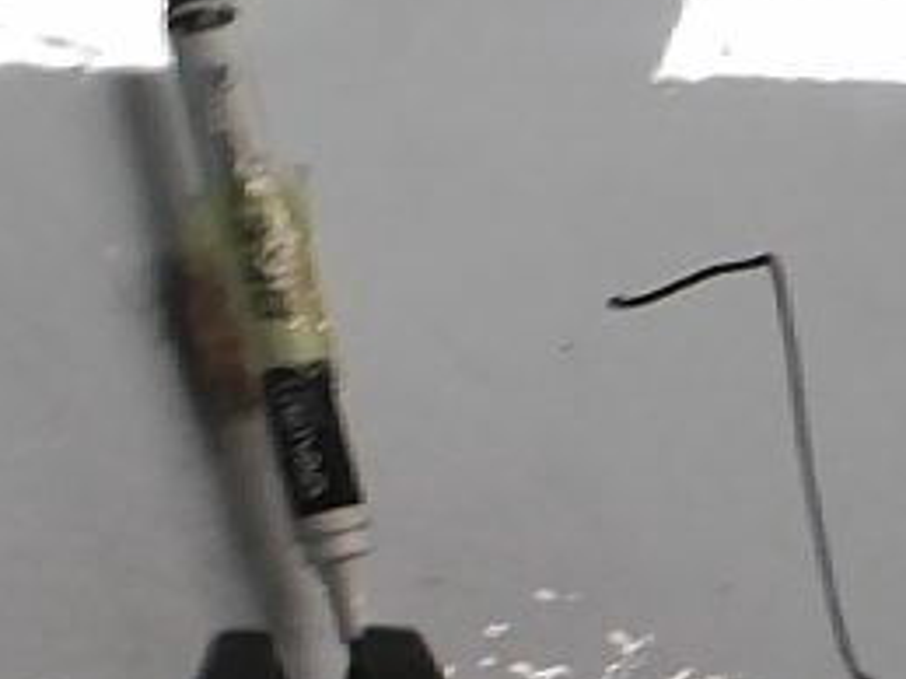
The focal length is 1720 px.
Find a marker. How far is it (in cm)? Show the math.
Location: (257, 204)
Edge pixels: (237, 318), (318, 299)
Size in the image = √((318 - 237)² + (318 - 299)²) = 83 px
Physical size ≈ 1.5 cm
Distance = focal length × physical size / size in the image = 1720 × 1.5 / 83 = 31.1 cm
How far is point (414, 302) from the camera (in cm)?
35.0
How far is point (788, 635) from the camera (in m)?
0.369
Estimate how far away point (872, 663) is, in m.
0.377
